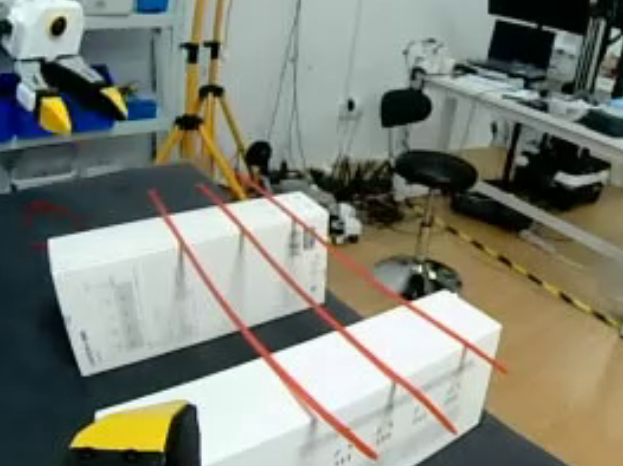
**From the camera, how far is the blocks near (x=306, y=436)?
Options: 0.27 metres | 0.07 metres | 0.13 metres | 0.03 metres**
0.27 metres

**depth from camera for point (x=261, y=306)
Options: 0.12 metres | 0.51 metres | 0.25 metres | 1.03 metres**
0.51 metres

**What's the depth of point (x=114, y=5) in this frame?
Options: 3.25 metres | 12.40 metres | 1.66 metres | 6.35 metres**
1.66 metres

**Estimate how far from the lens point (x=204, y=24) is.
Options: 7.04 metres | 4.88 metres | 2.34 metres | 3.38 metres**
2.34 metres

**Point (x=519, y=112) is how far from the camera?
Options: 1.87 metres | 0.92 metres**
1.87 metres

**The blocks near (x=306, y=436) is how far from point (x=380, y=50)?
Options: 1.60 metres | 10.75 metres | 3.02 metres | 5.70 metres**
3.02 metres

